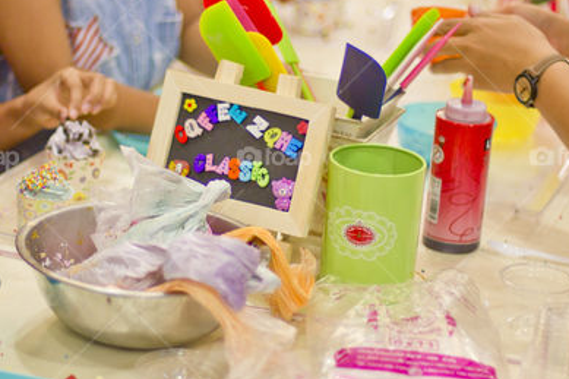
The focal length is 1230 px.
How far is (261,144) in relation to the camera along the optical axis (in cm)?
162

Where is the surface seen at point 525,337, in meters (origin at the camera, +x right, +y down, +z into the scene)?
(0.30, 0.18, 1.52)

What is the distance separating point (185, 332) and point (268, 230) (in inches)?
9.0

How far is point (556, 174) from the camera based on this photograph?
79.8 inches

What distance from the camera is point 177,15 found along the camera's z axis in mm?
2671

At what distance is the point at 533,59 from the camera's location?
5.99 feet

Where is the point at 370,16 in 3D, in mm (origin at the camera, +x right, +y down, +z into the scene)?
(199, -399, 2845)

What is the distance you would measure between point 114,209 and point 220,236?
0.56ft

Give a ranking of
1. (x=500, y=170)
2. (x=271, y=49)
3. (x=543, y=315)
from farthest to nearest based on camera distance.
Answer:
(x=500, y=170) > (x=271, y=49) > (x=543, y=315)

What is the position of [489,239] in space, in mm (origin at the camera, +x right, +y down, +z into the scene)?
(297, 72, 1794)

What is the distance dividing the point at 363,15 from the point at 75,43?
2.56 feet

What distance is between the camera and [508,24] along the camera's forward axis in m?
1.89

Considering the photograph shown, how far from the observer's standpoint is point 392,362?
1.35 metres

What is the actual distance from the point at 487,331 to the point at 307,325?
21 cm

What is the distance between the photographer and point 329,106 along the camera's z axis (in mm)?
1593

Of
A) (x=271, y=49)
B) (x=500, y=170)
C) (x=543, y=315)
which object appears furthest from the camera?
(x=500, y=170)

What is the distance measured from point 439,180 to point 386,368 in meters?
0.43

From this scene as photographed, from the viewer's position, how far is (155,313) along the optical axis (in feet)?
4.46

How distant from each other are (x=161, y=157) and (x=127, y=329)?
34 centimetres

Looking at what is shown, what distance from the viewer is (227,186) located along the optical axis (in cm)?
155

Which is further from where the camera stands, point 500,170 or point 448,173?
point 500,170

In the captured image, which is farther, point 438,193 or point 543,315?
point 438,193

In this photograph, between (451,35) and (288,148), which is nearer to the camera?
(288,148)
